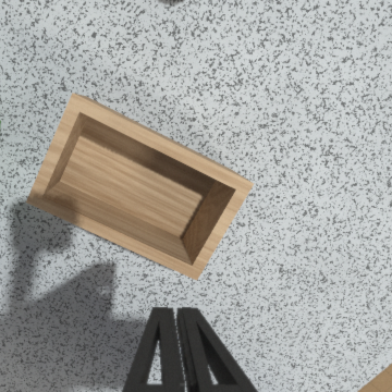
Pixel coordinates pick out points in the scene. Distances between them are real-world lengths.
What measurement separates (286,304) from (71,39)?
0.211 meters

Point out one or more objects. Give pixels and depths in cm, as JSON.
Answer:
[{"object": "tray", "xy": [137, 187], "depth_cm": 20.0}]

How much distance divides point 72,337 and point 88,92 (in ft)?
0.530

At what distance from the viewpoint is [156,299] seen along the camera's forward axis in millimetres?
223

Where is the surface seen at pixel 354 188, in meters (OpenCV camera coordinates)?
(0.093, -0.004, 0.226)

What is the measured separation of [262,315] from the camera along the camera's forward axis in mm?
238

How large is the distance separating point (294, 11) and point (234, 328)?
0.195 m

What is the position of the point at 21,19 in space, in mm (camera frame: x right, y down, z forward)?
(-94, -95, 169)

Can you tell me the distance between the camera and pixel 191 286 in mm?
225

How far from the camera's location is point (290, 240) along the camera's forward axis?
0.227 meters

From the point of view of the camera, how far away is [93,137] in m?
0.188

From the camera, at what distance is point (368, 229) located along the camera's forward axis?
0.234 meters

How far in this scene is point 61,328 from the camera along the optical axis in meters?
0.218

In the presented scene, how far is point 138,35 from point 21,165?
3.93 inches

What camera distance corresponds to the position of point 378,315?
0.252 m
